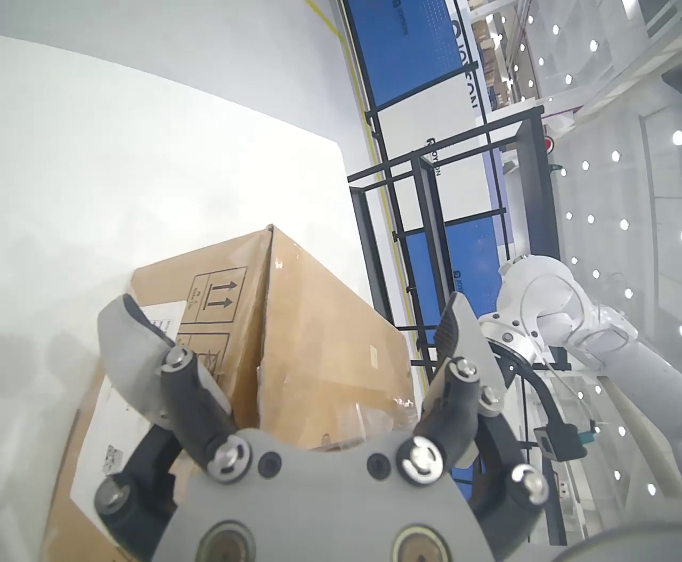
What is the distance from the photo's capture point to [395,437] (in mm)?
63

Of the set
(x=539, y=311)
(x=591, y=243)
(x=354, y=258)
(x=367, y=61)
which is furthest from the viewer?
(x=591, y=243)

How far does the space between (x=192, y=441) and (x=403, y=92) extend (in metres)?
3.253

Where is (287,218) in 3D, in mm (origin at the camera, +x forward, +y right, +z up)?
(426, -64, 112)

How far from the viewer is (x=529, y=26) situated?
307.5cm

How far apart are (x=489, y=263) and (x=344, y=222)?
2619 millimetres

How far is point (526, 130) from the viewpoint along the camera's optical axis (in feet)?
2.282

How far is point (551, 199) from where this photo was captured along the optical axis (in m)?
0.672

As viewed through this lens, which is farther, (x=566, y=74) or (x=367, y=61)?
(x=566, y=74)

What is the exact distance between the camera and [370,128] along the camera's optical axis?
2.744m

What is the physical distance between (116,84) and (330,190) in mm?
405

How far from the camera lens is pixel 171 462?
0.078m

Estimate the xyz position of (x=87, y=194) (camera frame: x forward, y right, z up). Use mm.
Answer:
(194, -193, 74)

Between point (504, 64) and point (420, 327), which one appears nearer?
point (420, 327)

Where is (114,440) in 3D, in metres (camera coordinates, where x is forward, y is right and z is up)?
(0.141, -0.125, -0.092)

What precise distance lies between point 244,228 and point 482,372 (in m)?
0.322

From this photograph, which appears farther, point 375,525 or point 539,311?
point 539,311

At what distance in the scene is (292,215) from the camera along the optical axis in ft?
1.435

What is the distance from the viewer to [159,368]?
0.077 m

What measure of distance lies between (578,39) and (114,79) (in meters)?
5.362

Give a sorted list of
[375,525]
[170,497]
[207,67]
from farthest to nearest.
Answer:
1. [207,67]
2. [170,497]
3. [375,525]

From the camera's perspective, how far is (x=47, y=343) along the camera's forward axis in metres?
0.160

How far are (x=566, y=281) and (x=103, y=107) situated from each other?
20.09 inches
